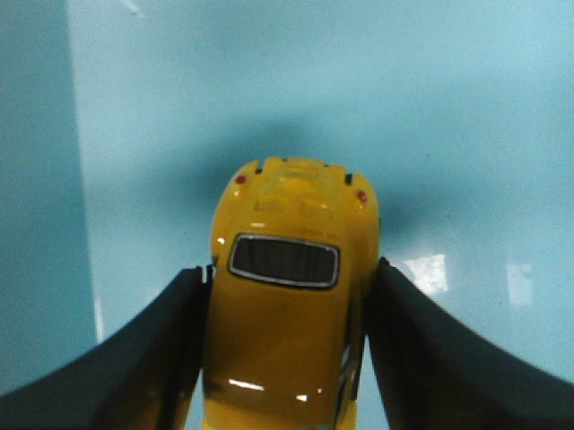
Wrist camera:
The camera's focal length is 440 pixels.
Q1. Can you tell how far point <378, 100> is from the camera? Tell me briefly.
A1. Maybe 195 mm.

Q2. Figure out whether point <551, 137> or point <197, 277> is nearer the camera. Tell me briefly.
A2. The nearer one is point <197, 277>.

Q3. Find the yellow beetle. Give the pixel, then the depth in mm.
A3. <287, 322>, 99 mm

